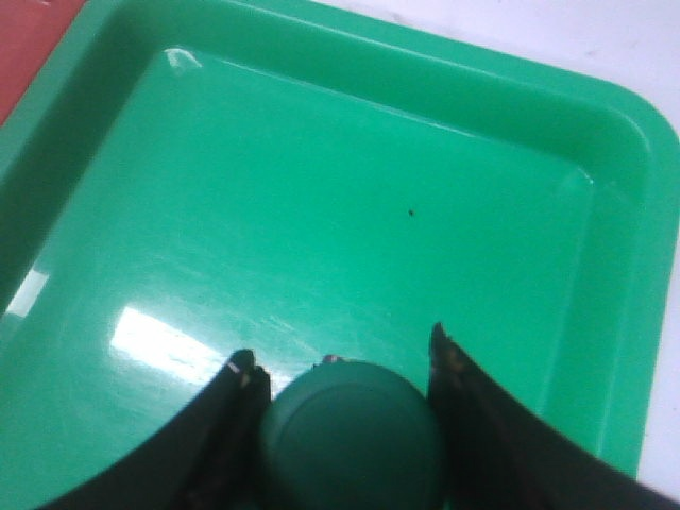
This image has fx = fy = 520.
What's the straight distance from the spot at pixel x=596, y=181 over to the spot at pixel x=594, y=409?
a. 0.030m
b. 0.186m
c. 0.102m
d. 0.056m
c
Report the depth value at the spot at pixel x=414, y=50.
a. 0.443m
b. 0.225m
b
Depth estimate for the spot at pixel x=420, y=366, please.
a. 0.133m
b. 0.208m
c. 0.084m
b
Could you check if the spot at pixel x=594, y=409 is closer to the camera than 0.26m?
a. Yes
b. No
a
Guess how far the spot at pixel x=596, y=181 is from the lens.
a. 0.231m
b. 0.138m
a
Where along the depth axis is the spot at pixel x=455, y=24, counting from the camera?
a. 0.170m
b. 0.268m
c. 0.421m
b
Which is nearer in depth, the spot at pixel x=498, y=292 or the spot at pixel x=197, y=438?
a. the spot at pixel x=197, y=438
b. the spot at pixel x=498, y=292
a
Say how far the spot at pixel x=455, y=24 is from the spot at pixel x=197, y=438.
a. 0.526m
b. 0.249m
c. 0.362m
b
